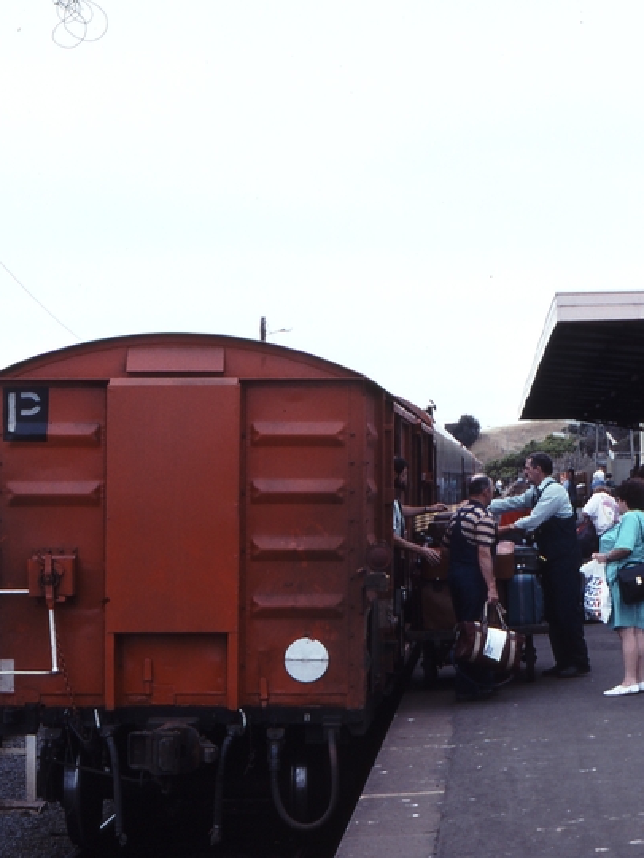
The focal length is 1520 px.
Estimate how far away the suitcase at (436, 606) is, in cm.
1182.0
